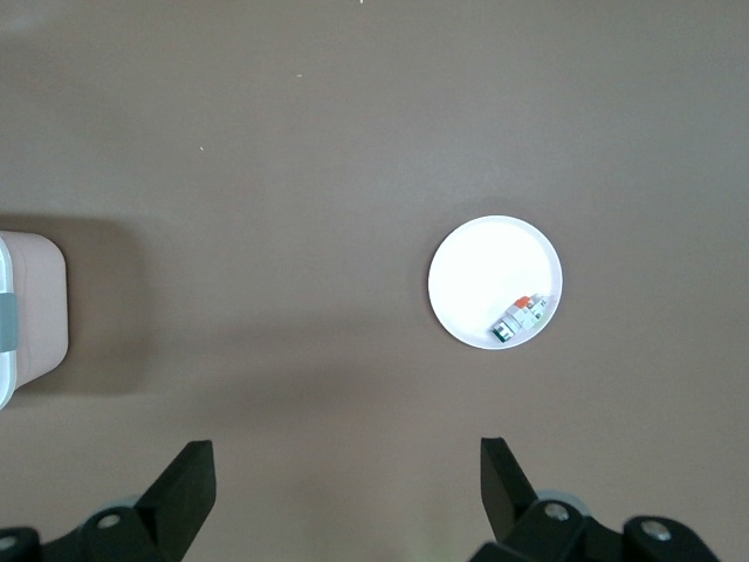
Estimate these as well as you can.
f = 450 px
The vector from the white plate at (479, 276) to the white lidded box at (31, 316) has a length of 57 centimetres.
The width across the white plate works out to 19 centimetres.
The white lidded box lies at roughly 54 centimetres from the camera.
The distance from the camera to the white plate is 63 centimetres.
